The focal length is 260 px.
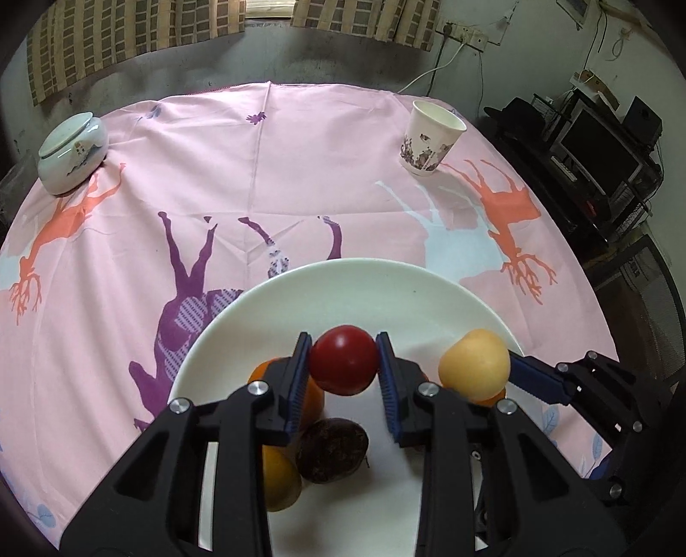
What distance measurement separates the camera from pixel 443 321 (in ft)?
0.621

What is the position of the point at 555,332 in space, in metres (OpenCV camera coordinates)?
(0.236, 0.067, 0.216)

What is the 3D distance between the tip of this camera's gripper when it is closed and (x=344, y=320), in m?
0.050

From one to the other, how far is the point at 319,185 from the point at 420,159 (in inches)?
5.21

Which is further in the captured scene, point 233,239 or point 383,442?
point 233,239

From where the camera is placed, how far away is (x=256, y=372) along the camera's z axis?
13.3cm

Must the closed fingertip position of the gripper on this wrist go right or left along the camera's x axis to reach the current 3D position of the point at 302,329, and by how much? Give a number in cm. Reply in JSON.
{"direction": "left", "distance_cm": 2.7}

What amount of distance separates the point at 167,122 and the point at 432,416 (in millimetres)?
480

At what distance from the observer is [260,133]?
303mm

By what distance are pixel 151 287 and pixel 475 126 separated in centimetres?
136.6

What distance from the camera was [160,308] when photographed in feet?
0.555

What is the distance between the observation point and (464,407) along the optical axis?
69mm

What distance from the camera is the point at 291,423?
0.068 metres

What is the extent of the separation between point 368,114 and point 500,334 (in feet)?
1.248

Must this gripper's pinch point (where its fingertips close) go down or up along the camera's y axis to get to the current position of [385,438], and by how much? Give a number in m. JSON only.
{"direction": "down", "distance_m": 0.075}

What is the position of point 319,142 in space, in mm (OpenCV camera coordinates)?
(-31, -169, 313)

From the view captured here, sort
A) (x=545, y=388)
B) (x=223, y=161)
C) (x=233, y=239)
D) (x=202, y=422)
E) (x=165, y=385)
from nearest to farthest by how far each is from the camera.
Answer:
(x=202, y=422) → (x=545, y=388) → (x=165, y=385) → (x=233, y=239) → (x=223, y=161)

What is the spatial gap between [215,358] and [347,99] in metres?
0.450

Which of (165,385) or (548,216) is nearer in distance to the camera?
(165,385)

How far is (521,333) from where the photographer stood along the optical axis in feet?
0.690

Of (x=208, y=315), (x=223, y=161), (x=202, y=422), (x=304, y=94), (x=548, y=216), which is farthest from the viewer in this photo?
(x=304, y=94)

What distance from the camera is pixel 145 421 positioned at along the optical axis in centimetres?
11.5

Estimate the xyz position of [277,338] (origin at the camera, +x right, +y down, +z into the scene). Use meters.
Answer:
(-0.042, 0.043, 0.163)

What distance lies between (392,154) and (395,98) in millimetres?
224

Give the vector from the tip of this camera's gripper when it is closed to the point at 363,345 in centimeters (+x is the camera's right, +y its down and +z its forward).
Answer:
(0.9, -0.4, -2.4)

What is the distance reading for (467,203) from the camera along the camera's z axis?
290mm
